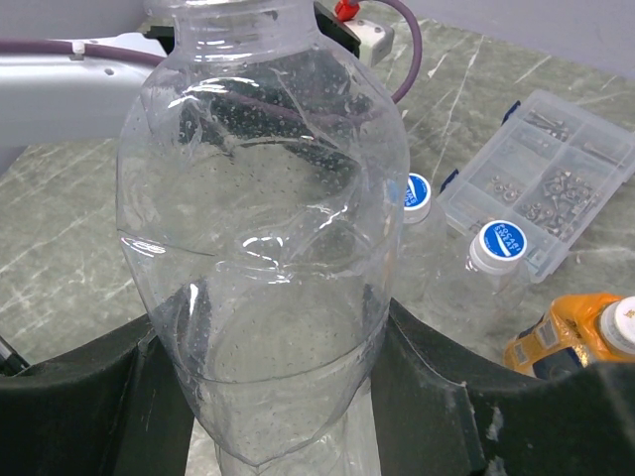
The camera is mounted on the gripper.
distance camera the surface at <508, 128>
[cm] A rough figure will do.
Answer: 50 centimeters.
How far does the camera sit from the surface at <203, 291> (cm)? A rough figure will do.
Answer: 8 centimeters.
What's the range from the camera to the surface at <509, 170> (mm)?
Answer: 483 millimeters.
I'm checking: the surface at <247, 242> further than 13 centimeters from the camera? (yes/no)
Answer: No.
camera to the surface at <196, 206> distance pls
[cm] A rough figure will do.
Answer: 8 centimeters.
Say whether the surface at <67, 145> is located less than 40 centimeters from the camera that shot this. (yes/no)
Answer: No.
